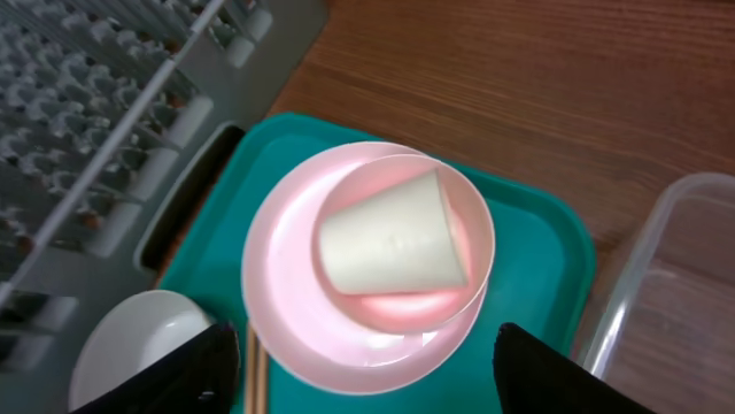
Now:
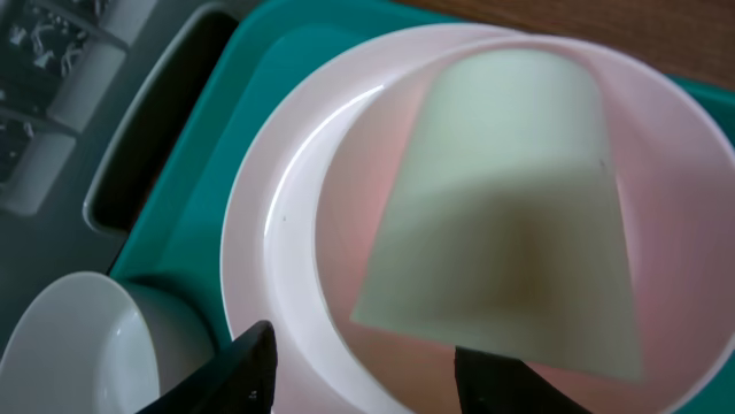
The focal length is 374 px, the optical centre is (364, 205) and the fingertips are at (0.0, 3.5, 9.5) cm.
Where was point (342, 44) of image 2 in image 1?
[313, 149]
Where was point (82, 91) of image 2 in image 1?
[149, 177]
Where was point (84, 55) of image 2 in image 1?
[153, 156]
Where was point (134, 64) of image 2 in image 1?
[182, 159]
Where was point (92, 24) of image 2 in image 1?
[162, 137]
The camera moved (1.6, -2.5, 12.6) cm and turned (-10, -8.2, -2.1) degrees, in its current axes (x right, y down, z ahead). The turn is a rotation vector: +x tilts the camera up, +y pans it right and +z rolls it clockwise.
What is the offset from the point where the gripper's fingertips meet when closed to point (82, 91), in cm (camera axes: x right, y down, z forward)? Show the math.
In image 1: (149, 177)
Lens distortion: small
Corrected for the turn = (149, 177) rotated by (10, 8.2, 2.1) degrees = (213, 107)
Disparity in x = 213 - 82 = 131 px
Pixels from centre = 213 - 364 = -151 px
Depth = (focal length × move right - pixels from centre × move ahead) / disparity = (374 × 1.6 - (-151) × 12.6) / 131 = (598.4 - (-1902.6)) / 131 = 2501 / 131 = 19.1 cm
Right of the camera ≈ -14.6 cm
Down from the camera ≈ -5.9 cm
Offset = (right, down, depth) - fingertips = (-14.6, -5.9, 19.1) - (0.0, 3.5, 9.5) = (-14.6, -9.4, 9.6) cm
Between the fingers? no
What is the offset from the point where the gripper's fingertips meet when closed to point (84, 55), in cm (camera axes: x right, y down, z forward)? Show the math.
In image 1: (153, 156)
Lens distortion: small
Corrected for the turn = (153, 156) rotated by (10, 8.2, 2.1) degrees = (215, 86)
Disparity in x = 215 - 84 = 131 px
Pixels from centre = 215 - 364 = -149 px
Depth = (focal length × move right - pixels from centre × move ahead) / disparity = (374 × 1.6 - (-149) × 12.6) / 131 = (598.4 - (-1877.4)) / 131 = 2475.8 / 131 = 18.9 cm
Right of the camera ≈ -14.3 cm
Down from the camera ≈ -7.7 cm
Offset = (right, down, depth) - fingertips = (-14.3, -7.7, 18.9) - (0.0, 3.5, 9.5) = (-14.3, -11.2, 9.4) cm
Between the fingers? no
